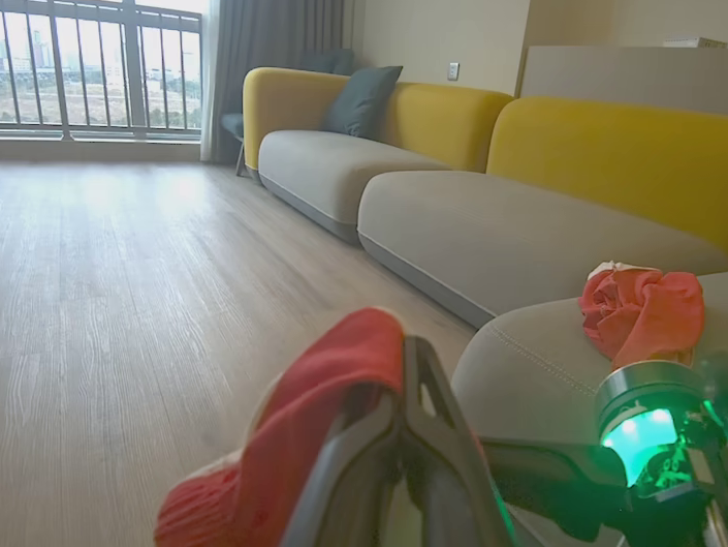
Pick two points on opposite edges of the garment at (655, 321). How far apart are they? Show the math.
Real size ≈ 14.4 cm
Edges: (581, 310), (702, 328)
Size in the image = √((702 - 581)² + (328 - 310)²) = 122 px
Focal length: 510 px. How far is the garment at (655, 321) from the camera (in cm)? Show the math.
Depth = focal length × real size / size in the image = 510 × 14.4 / 122 = 60.2 cm
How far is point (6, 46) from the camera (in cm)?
290.6
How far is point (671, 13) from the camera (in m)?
2.05
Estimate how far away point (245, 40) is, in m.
3.44
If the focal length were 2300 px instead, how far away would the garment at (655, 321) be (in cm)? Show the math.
Depth = focal length × real size / size in the image = 2300 × 14.4 / 122 = 271.5 cm
